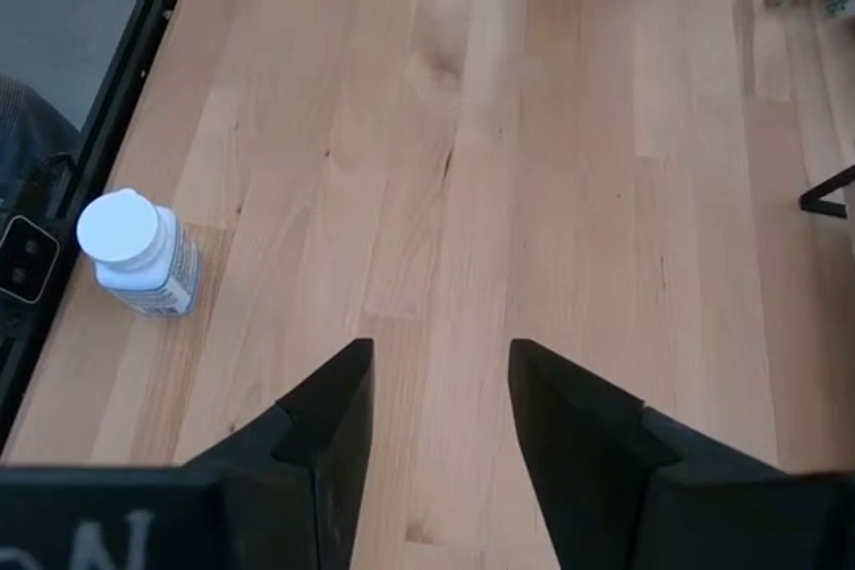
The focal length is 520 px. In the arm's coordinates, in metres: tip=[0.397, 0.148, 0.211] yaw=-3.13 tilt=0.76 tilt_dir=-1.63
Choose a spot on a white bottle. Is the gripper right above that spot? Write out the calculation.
White bottle: pixel (136, 244)
Where the gripper would land: (387, 455)
Offset right in the picture ≈ -0.130 m
Offset up in the picture ≈ 0.093 m
Picture right, in the arm's axes = (cos(yaw), sin(yaw)) = (cos(-3.13), sin(-3.13)) = (-1.000, -0.012)
Picture up, in the arm's axes = (-sin(yaw), cos(yaw)) = (0.012, -1.000)
Move = offset right × picture right + offset up × picture up = -0.130 × (-1.000, -0.012) + 0.093 × (0.012, -1.000) = (0.131, -0.091) m
Target = tip + move = (0.397, 0.148) + (0.131, -0.091) = (0.528, 0.057) m
Distance to move = √(0.131² + (-0.091)²) = 0.160 m
Lined up (within 0.02 m)? 0.160 ≥ 0.02, so no
